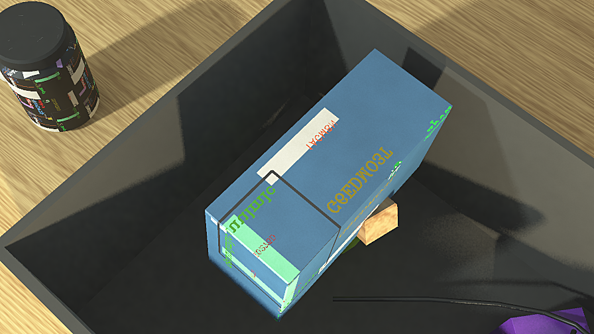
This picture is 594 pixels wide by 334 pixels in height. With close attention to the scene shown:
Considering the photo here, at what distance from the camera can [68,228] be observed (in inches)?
17.58

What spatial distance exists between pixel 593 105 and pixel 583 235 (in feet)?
0.701

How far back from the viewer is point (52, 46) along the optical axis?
1.741 feet

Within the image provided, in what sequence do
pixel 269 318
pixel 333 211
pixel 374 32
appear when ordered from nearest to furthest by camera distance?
pixel 333 211
pixel 374 32
pixel 269 318

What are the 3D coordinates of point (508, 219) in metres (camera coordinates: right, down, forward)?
(0.175, 0.043, 0.553)

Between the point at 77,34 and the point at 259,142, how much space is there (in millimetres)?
221

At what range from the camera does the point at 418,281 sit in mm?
573

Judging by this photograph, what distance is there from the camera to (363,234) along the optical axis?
1.576 ft

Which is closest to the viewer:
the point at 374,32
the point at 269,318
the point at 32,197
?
the point at 374,32

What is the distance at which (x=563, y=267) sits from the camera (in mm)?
546

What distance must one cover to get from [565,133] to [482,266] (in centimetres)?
16.7

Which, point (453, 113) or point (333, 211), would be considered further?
point (453, 113)

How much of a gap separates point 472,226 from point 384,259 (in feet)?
0.285

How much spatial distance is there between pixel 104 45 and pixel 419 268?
0.375 m

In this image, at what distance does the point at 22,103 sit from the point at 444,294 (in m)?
0.400

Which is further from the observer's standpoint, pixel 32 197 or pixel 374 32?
pixel 32 197

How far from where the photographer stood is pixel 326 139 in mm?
423

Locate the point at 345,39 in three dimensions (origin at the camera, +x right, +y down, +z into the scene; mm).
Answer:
(39, -101, 532)

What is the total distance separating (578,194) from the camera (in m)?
0.467

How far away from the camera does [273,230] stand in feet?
1.287

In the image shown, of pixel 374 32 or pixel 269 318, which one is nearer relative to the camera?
pixel 374 32

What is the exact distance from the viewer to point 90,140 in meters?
0.622

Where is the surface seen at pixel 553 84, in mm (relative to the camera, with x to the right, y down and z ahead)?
(257, -83, 670)
